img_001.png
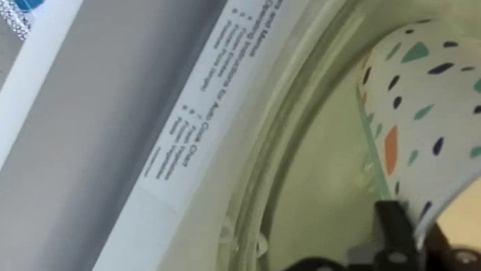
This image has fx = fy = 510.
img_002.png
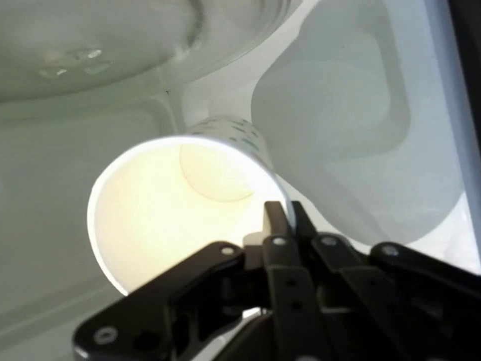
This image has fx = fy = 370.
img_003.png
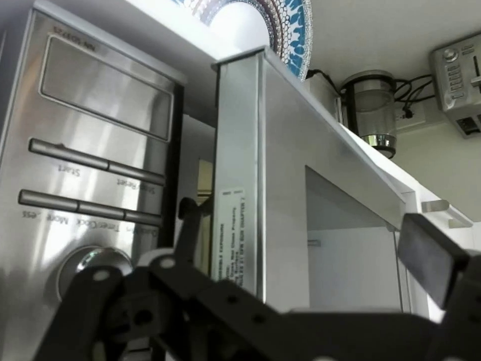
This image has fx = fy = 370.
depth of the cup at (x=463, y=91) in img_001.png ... 165 mm.
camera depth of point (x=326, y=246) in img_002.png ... 126 mm.
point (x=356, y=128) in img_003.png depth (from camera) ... 1120 mm.
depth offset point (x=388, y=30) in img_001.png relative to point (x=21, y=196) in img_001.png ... 48 mm.
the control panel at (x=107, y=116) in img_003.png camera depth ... 174 mm.
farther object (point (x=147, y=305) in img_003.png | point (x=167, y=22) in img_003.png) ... Point (x=167, y=22) in img_003.png.
